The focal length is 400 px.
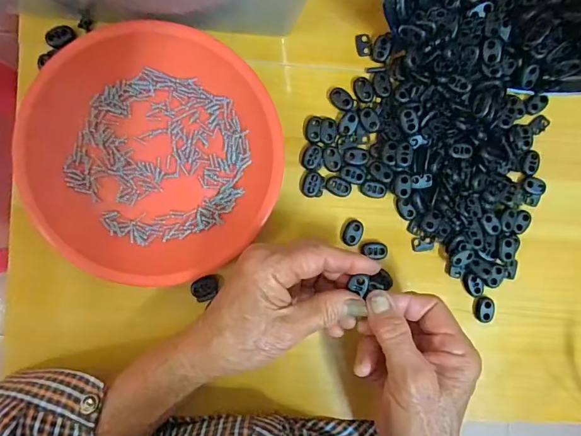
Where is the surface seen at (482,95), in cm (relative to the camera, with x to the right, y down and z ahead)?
(15.7, -10.0, 32.9)

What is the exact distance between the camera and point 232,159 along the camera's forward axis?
33.1 cm

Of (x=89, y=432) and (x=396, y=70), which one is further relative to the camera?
(x=396, y=70)

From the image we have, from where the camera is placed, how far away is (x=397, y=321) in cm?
27.2

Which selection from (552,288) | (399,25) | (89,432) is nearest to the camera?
(89,432)

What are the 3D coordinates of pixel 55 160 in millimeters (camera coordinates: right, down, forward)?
(-182, -44, 312)

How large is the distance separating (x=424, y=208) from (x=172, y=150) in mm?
212

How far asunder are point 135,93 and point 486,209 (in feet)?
0.999

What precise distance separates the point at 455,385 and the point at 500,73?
0.242 meters

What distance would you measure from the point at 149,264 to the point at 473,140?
0.921 feet

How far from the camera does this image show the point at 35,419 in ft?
0.889

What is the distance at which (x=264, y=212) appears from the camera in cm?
31.5

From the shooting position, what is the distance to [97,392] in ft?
0.910

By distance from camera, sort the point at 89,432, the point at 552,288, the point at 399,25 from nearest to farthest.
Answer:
1. the point at 89,432
2. the point at 399,25
3. the point at 552,288

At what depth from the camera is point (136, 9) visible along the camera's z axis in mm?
297

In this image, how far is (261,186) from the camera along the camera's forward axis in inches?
12.48

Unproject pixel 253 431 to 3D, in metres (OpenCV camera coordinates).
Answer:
(-0.027, 0.155, 0.293)

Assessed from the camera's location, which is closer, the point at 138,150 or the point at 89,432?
the point at 89,432

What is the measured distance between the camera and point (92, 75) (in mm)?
314

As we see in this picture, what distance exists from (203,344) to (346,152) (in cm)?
18.8

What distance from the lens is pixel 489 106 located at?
327 mm

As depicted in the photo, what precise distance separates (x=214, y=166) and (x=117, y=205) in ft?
0.276

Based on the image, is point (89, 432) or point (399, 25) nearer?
point (89, 432)
